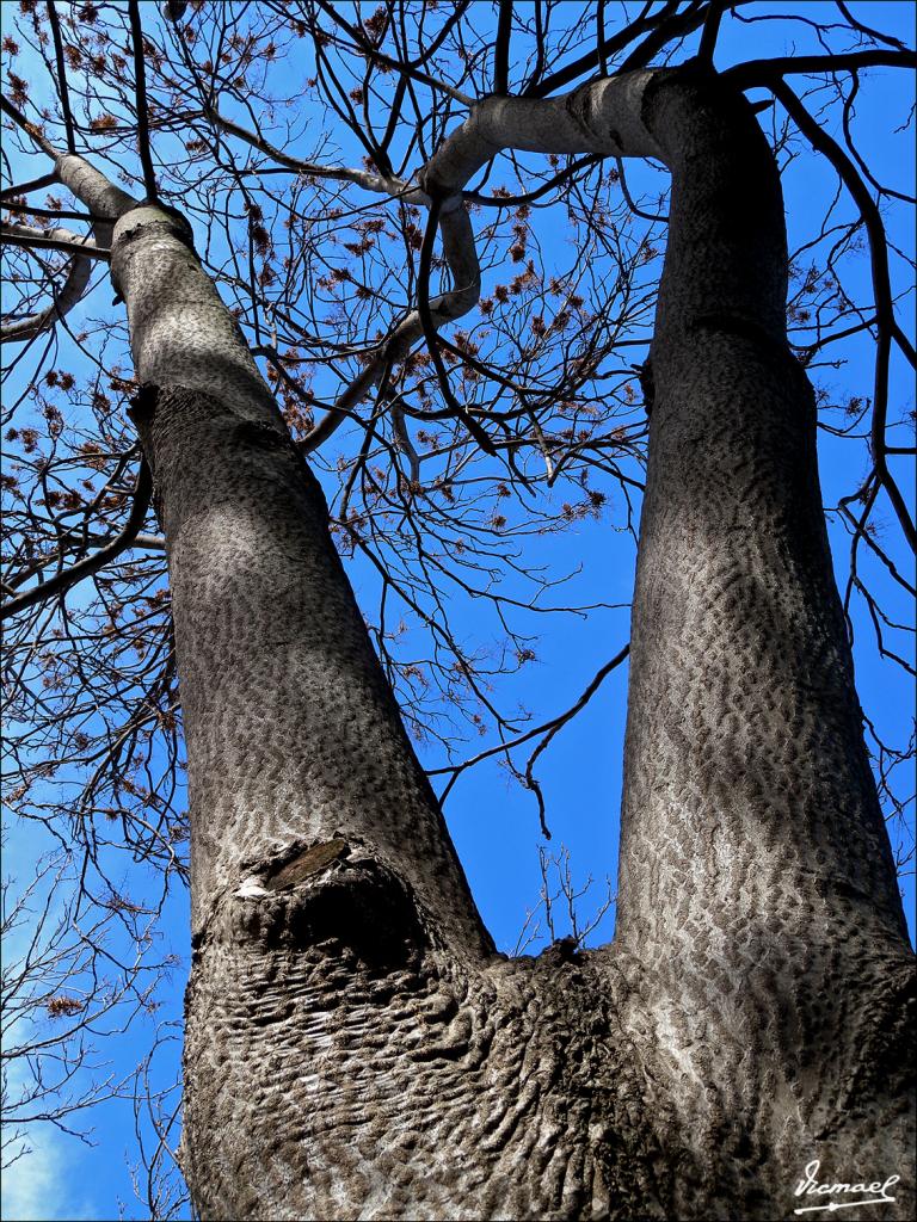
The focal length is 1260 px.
The estimated length of the knot on trunk is 0.7 feet.
